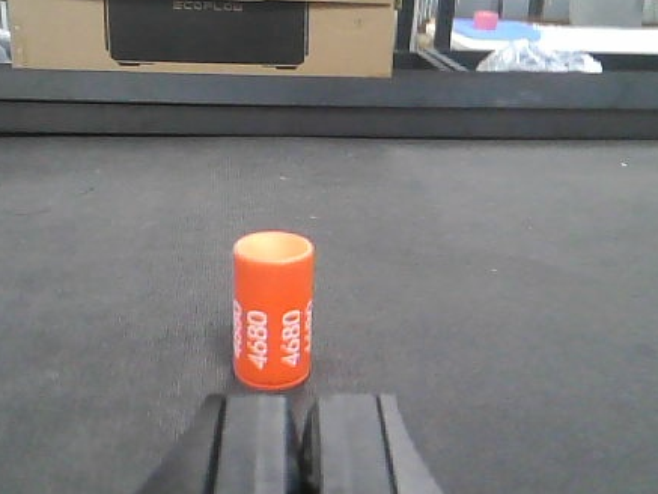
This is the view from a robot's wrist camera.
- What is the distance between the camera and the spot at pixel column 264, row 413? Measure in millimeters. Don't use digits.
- One hundred one millimetres.
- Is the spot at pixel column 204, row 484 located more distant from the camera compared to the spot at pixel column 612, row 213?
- No.
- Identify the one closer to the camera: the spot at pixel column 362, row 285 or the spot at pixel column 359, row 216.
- The spot at pixel column 362, row 285.
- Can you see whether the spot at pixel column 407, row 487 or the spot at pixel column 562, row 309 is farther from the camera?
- The spot at pixel column 562, row 309.
